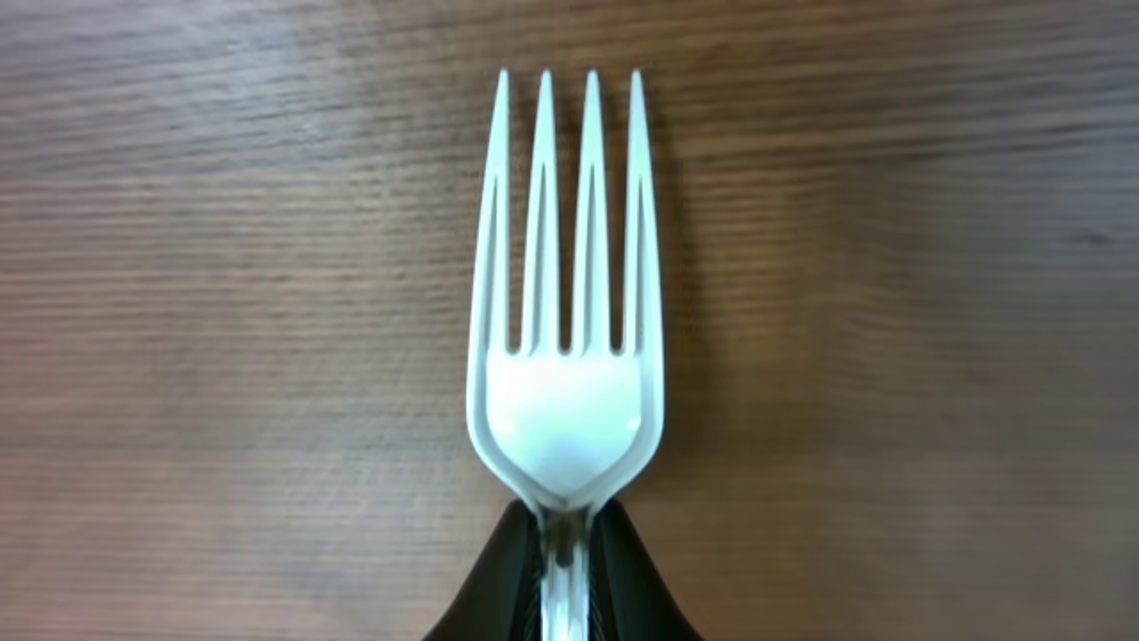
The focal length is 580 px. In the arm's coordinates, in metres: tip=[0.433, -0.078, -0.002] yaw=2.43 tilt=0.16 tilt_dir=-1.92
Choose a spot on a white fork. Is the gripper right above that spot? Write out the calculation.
White fork: pixel (563, 403)
Where the gripper would land: (564, 526)
Error right in the picture: about 0.000 m
Error up in the picture: about 0.023 m
Picture right, in the arm's axes = (cos(yaw), sin(yaw)) = (cos(2.43), sin(2.43)) = (-0.757, 0.653)
Picture up, in the arm's axes = (-sin(yaw), cos(yaw)) = (-0.653, -0.757)
Move = error right * picture right + error up * picture up = 0.000 * (-0.757, 0.653) + 0.023 * (-0.653, -0.757) = (-0.015, -0.017) m
New position = tip + move = (0.433, -0.078) + (-0.015, -0.017) = (0.418, -0.095) m
Distance to move = sqrt((-0.015)^2 + (-0.017)^2) = 0.023 m
Lined up (within 0.02 m)? 0.023 >= 0.02, so no
